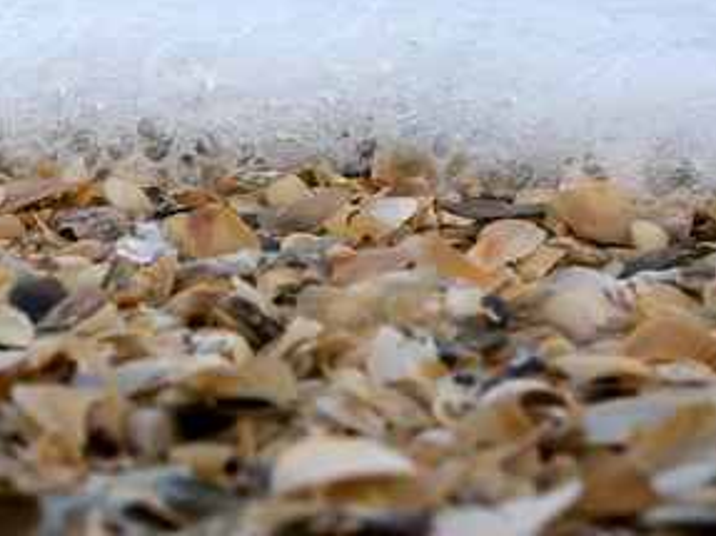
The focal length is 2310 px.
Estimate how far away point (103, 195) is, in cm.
73.1
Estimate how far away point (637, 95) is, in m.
0.75
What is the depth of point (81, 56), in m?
0.79
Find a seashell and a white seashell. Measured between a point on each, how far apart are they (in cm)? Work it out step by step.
Seashell: pixel (662, 410), depth ≈ 53.4 cm
White seashell: pixel (335, 464), depth ≈ 49.4 cm
Offset across the image ≈ 8.0 cm
Depth offset = 53.4 - 49.4 = 4.0 cm
Total distance = sqrt(offset across the image^2 + depth offset^2) = sqrt(8.0^2 + 4.0^2) = 8.9 cm
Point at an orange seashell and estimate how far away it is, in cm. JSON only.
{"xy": [674, 342], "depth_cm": 57.2}
